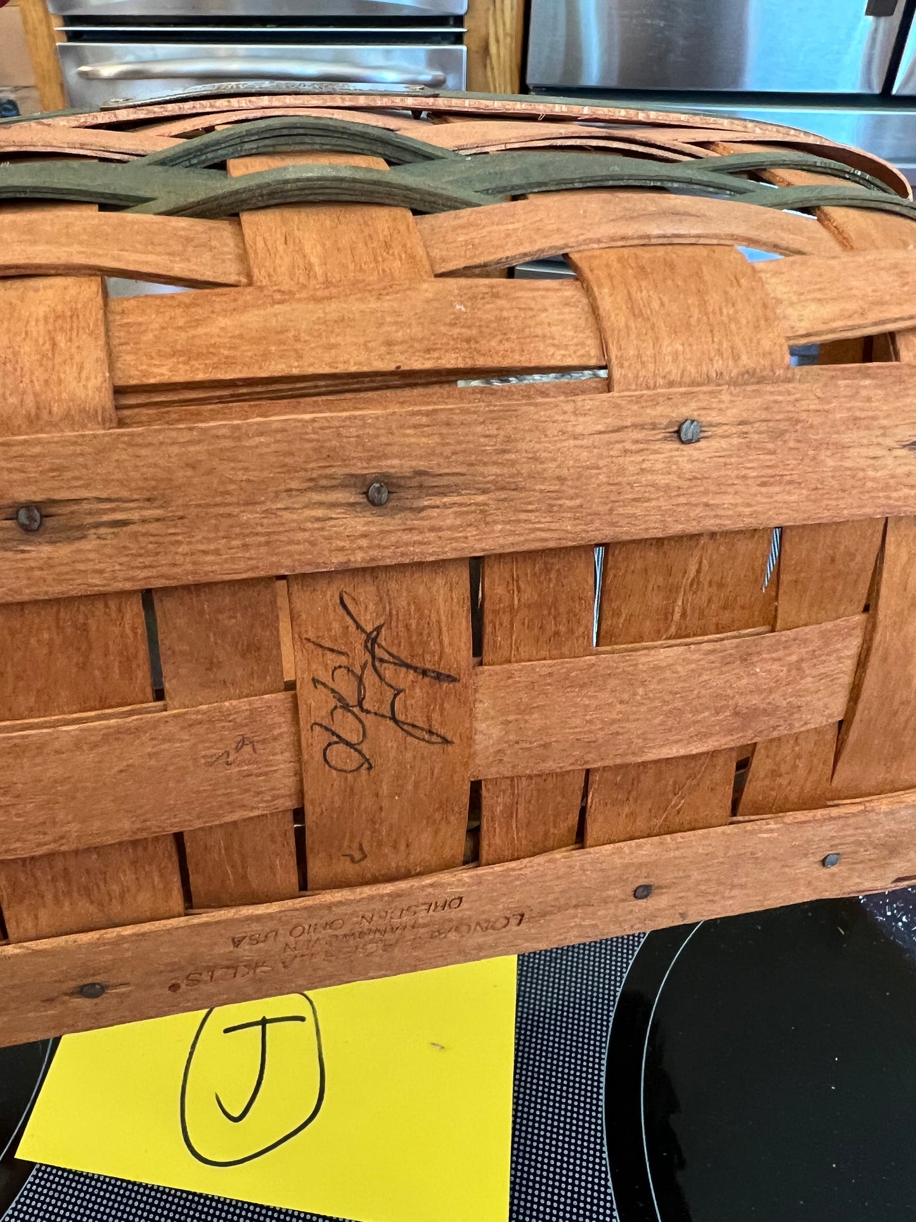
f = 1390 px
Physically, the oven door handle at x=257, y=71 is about 60 centimetres in length.
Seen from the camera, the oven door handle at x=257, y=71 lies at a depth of 228 centimetres.
